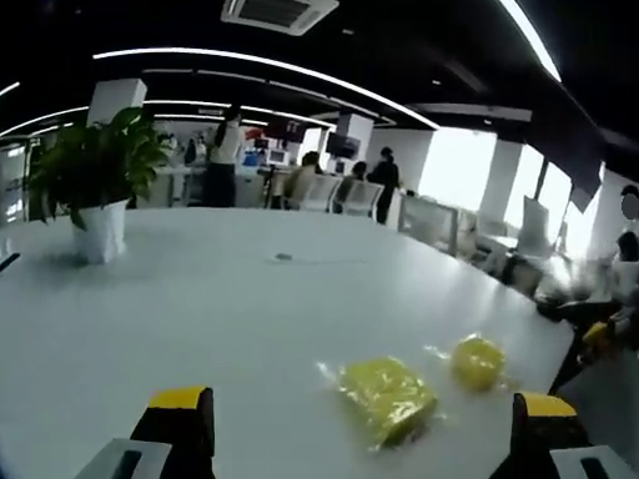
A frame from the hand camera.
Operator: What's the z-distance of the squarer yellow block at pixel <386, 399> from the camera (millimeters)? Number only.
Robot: 223
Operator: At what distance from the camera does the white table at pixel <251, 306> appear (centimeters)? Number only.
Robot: 40.7
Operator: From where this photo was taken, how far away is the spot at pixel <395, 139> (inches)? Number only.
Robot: 229.4
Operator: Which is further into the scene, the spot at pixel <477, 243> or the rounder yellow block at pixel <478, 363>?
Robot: spot at pixel <477, 243>
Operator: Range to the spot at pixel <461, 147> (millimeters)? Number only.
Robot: 4476
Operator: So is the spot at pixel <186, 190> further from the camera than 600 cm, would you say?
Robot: no
